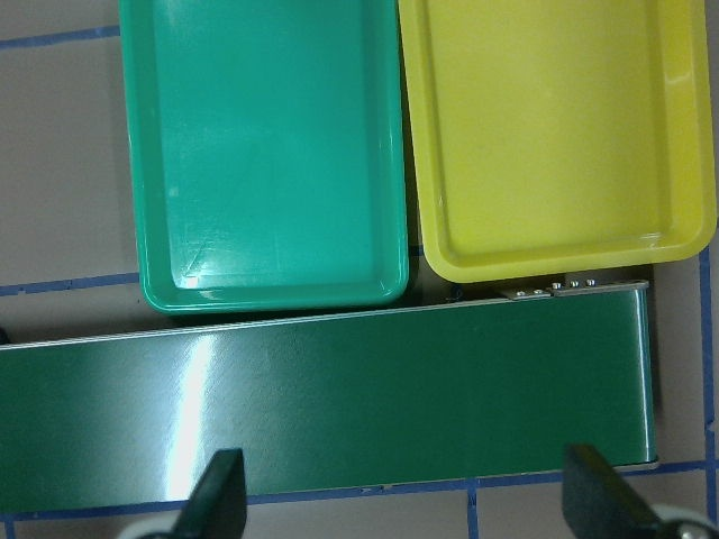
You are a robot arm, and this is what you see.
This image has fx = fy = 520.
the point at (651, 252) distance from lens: 46.8 cm.
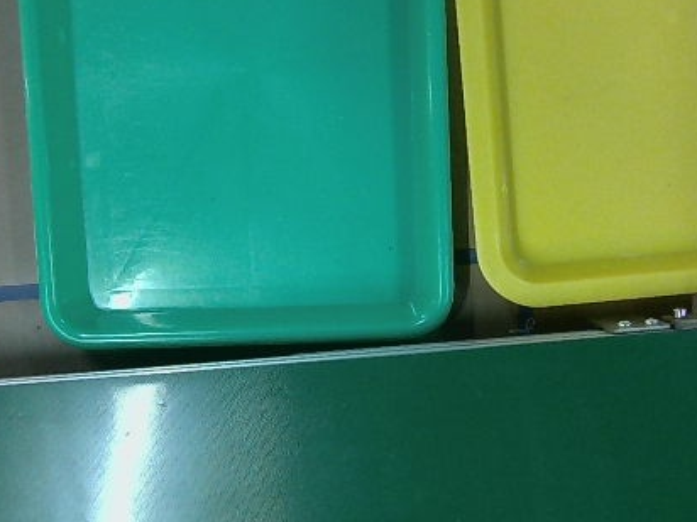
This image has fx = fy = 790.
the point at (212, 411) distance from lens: 44.0 cm.
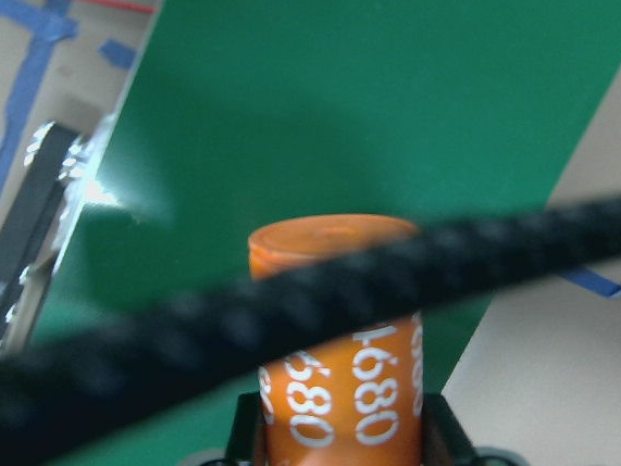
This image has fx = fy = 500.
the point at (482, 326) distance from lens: 28.2 cm.
